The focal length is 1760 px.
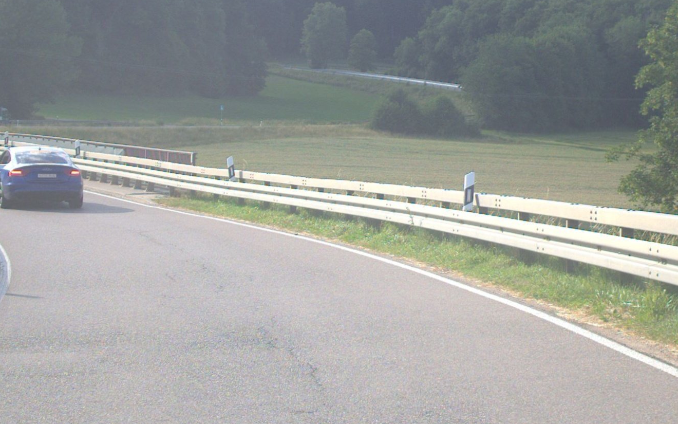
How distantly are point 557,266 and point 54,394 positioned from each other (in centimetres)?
942

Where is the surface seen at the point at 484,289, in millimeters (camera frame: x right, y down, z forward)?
(1558, 825, 18816)

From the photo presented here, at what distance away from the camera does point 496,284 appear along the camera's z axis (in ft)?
64.4

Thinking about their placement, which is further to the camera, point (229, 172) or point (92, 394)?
point (229, 172)

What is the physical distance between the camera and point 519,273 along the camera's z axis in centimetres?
1976

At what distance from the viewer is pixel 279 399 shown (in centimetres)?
1095

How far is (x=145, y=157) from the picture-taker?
47790mm

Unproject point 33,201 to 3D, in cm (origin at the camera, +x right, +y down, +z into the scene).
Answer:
(-664, -23, 3829)

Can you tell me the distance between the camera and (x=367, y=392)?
1122 centimetres

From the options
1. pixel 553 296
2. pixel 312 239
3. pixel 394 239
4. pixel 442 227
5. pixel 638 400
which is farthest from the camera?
pixel 312 239

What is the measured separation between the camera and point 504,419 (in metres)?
10.0

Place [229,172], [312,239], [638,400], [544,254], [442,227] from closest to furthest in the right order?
[638,400], [544,254], [442,227], [312,239], [229,172]

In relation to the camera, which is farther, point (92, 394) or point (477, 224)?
point (477, 224)

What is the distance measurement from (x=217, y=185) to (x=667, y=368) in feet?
94.3

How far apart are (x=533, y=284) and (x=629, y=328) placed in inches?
157

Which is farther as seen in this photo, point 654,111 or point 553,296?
point 654,111

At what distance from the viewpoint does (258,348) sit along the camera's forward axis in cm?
1388

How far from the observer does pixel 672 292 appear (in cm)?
1479

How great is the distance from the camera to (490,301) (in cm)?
1757

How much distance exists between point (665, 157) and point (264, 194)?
2131cm

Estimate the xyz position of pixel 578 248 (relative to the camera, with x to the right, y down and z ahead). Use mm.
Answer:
(2418, 368, 17753)

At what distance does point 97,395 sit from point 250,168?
26.4m

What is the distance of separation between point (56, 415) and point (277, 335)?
4271mm
